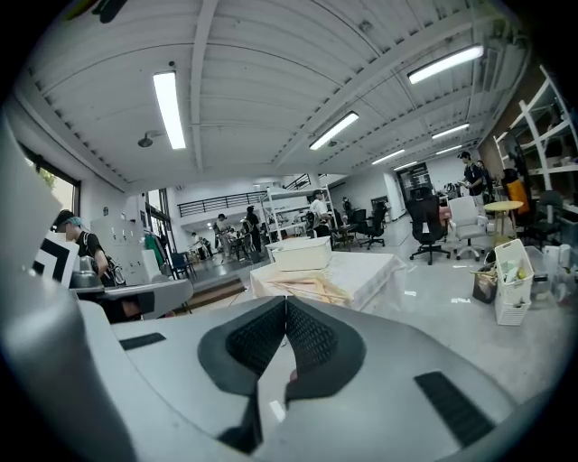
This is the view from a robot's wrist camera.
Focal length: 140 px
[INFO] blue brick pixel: No blue brick visible.
[INFO] pixel of the container: (302, 253)
